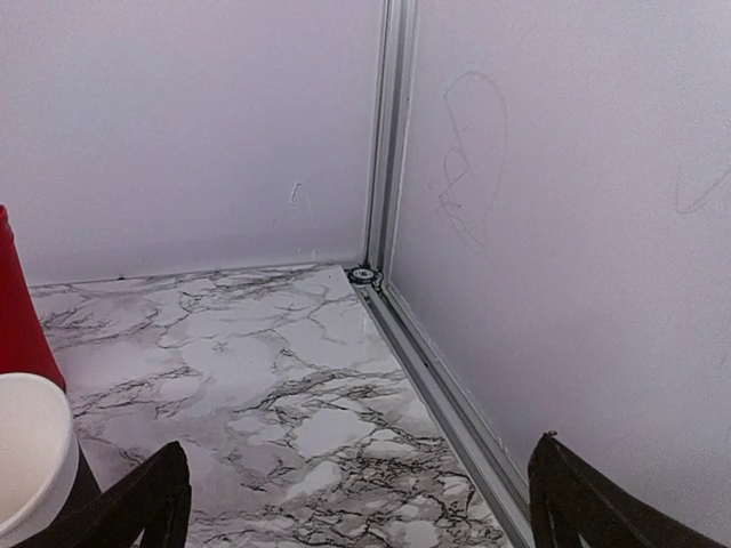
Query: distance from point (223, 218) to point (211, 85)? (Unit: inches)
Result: About 6.5 inches.
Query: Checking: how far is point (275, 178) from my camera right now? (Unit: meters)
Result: I'd estimate 0.467 meters.
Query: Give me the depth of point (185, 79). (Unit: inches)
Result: Depth: 15.0 inches.
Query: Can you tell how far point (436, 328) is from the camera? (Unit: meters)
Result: 0.413 meters.
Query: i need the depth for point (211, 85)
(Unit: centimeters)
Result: 39.4 centimeters or so.
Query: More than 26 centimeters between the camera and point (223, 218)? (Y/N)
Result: Y
